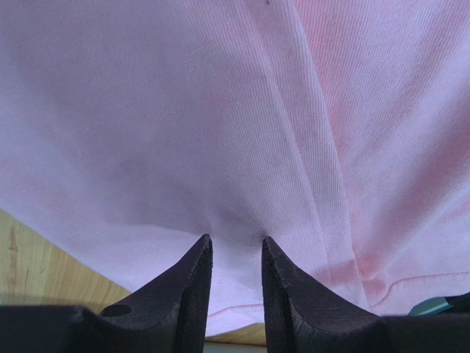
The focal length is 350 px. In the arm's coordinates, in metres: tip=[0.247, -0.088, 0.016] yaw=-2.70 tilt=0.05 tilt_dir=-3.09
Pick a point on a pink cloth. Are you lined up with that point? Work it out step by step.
Pink cloth: pixel (345, 126)
Where the gripper would land: (235, 226)
Error right in the picture ~ 0.036 m
Error up in the picture ~ 0.051 m
Picture right, in the arm's axes = (cos(yaw), sin(yaw)) = (cos(-2.70), sin(-2.70)) = (-0.904, -0.427)
Picture up, in the arm's axes = (-sin(yaw), cos(yaw)) = (0.427, -0.904)
Move = error right * picture right + error up * picture up = 0.036 * (-0.904, -0.427) + 0.051 * (0.427, -0.904) = (-0.011, -0.061) m
Goal = tip + move = (0.247, -0.088) + (-0.011, -0.061) = (0.236, -0.149) m
Distance to move = sqrt((-0.011)**2 + (-0.061)**2) = 0.062 m
Lined up (within 0.02 m)? 0.062 >= 0.02, so no
